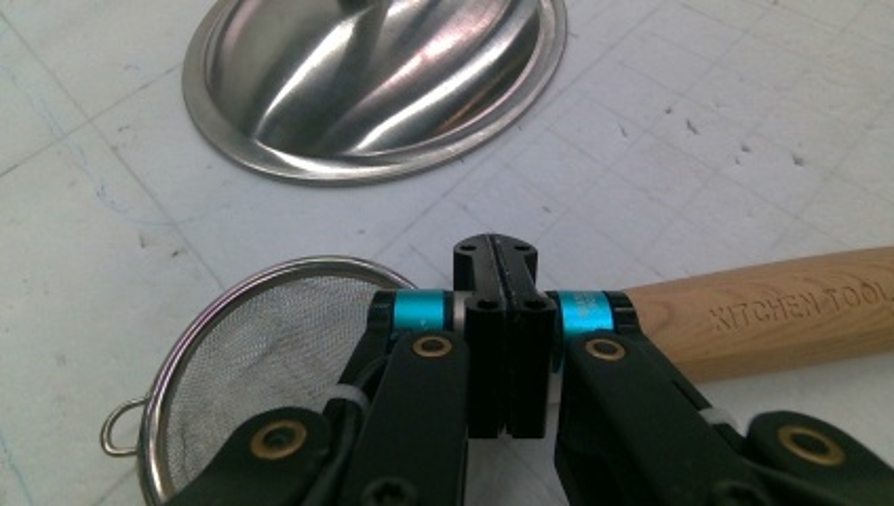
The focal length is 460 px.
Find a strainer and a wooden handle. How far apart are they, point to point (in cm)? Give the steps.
Strainer: pixel (264, 357), depth ≈ 10.6 cm
Wooden handle: pixel (760, 321), depth ≈ 9.9 cm
Gap across the image ≈ 11.1 cm
Depth gap = 10.6 − 9.9 = 0.7 cm
Distance = √(gap across the image² + depth gap²) = √(11.1² + 0.7²) = 11.1 cm
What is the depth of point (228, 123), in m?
0.158
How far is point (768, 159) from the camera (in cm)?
13.4
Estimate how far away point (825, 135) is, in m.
0.136
